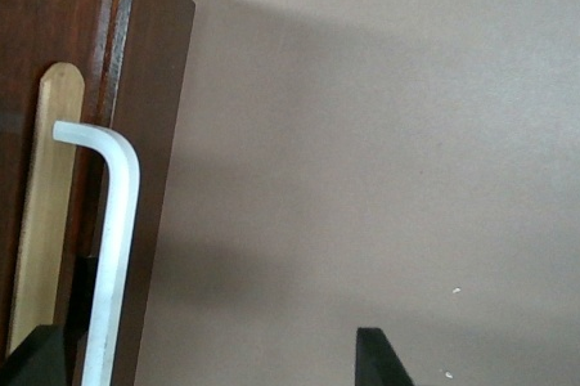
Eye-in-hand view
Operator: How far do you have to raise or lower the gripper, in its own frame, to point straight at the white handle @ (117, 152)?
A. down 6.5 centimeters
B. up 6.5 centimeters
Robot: B. up 6.5 centimeters
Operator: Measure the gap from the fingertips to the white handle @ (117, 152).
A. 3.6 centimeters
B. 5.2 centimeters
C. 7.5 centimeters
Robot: C. 7.5 centimeters
